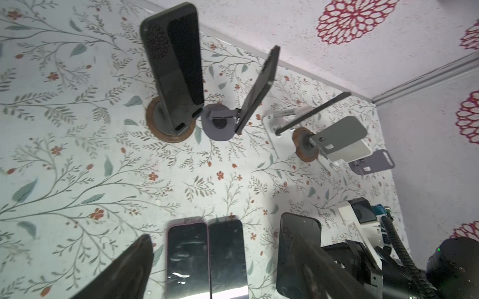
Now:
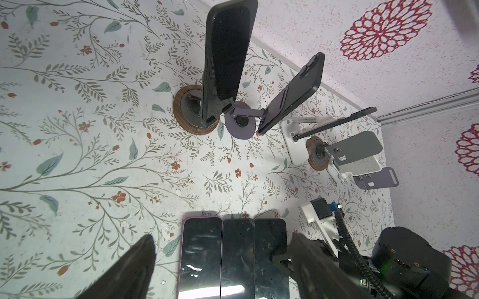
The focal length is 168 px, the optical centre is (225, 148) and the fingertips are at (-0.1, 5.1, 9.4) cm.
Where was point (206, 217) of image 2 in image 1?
[189, 224]
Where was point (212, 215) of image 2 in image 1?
[195, 221]
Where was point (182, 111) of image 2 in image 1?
[155, 121]
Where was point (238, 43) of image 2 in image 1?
[186, 48]
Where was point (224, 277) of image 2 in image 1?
[214, 281]
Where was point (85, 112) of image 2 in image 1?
[56, 136]
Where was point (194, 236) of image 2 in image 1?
[179, 243]
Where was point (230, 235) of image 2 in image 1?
[217, 239]
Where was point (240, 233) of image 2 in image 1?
[227, 235]
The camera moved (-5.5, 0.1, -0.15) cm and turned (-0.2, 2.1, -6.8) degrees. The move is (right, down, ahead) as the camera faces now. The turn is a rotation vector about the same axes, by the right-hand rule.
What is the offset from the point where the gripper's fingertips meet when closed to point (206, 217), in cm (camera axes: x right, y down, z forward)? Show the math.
In image 1: (189, 224)
Lens distortion: small
Without the rotation = (189, 224) rotated by (0.2, -2.1, 6.8) degrees = (174, 219)
Disparity in x = 174 - 206 = -32 px
Pixels from centre = 174 - 225 = -51 px
Depth = (focal length × move right - pixels from centre × move ahead) / disparity = (168 × (-5.5) - (-51) × (-0.15)) / (-32) = (-924 - 7.65) / (-32) = -931.65 / (-32) = 29.1 cm
Right of the camera ≈ -3.4 cm
Down from the camera ≈ 11.4 cm
Offset = (right, down, depth) - fingertips = (-3.4, 11.4, 29.1) - (-0.1, 5.1, 9.4) = (-3.3, 6.3, 19.7) cm
Between the fingers? no
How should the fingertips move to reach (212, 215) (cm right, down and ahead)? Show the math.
In image 1: (195, 221)
Lens distortion: small
Without the rotation = (195, 221) rotated by (0.2, -2.1, 6.8) degrees = (180, 216)
Disparity in x = 180 - 212 = -32 px
Pixels from centre = 180 - 225 = -45 px
Depth = (focal length × move right - pixels from centre × move ahead) / disparity = (168 × (-5.5) - (-45) × (-0.15)) / (-32) = (-924 - 6.75) / (-32) = -930.75 / (-32) = 29.1 cm
Right of the camera ≈ -2.3 cm
Down from the camera ≈ 11.0 cm
Offset = (right, down, depth) - fingertips = (-2.3, 11.0, 29.1) - (-0.1, 5.1, 9.4) = (-2.2, 5.9, 19.7) cm
Between the fingers? no
